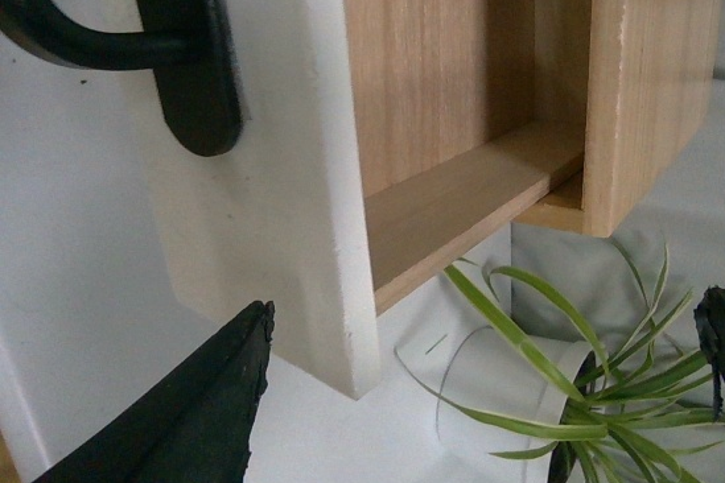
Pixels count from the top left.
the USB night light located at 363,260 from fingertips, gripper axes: No USB night light in view
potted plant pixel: 581,395
